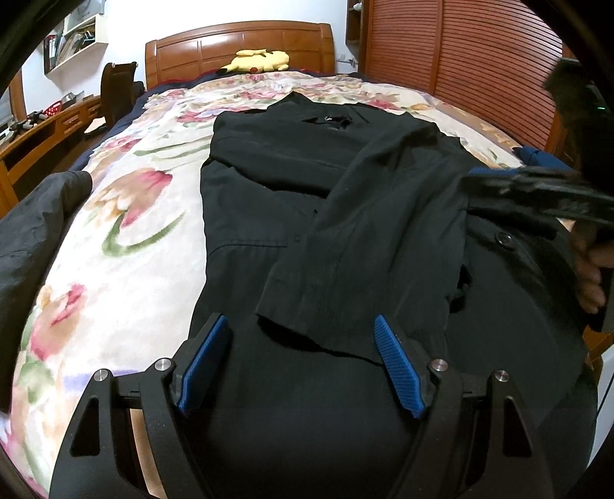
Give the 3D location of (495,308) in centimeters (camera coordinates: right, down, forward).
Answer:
(12.2, 3.2, 10.9)

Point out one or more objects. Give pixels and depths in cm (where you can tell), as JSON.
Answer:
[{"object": "floral bedspread", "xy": [127, 215], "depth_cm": 20.4}, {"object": "slatted wardrobe", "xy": [461, 58]}, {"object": "large black coat", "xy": [299, 200], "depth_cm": 19.7}, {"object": "wooden headboard", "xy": [238, 42]}, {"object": "yellow plush toy", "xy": [261, 61], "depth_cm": 110.0}]

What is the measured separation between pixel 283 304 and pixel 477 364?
107 mm

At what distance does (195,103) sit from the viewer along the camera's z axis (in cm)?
67.4

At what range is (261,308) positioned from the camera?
0.101 m

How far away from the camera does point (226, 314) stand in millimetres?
119

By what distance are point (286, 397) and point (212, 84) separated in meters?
1.446

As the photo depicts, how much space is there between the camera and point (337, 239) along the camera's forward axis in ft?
0.408

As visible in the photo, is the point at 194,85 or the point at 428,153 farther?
the point at 194,85

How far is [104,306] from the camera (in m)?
0.125

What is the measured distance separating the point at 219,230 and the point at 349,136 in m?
0.227

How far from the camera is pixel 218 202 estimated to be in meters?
0.194

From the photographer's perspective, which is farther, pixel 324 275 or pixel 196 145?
pixel 196 145

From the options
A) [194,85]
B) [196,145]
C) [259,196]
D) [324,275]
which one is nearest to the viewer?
[324,275]

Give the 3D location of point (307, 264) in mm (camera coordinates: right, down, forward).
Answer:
(3, 3, 115)

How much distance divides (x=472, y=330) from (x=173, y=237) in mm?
227

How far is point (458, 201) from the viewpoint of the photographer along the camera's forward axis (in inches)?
6.95

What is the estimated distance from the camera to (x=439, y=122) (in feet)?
1.716
